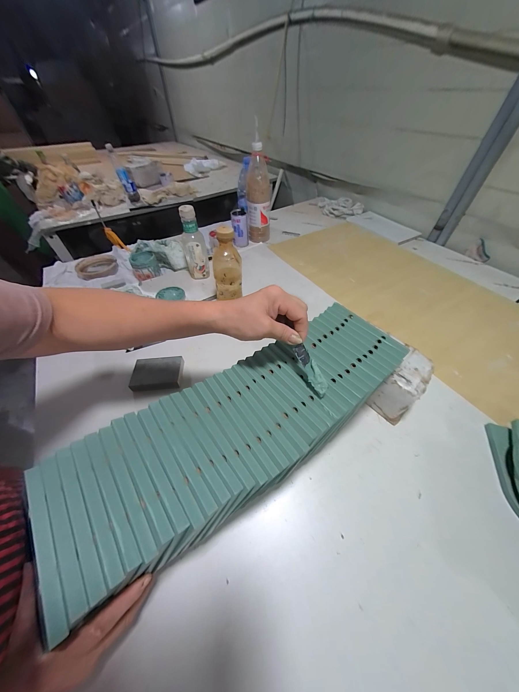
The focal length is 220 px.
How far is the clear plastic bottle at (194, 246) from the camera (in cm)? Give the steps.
Edges: (184, 204), (203, 279)
Actual span ≈ 23.3 cm
Span in the image = √((203 - 184)² + (279 - 204)²) = 77 px
Depth = focal length × actual span / span in the image = 220 × 23.3 / 77 = 66.6 cm
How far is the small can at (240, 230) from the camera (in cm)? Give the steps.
Edges: (237, 208), (241, 247)
Actual span ≈ 15.6 cm
Span in the image = √((241 - 237)² + (247 - 208)²) = 39 px
Depth = focal length × actual span / span in the image = 220 × 15.6 / 39 = 88.0 cm
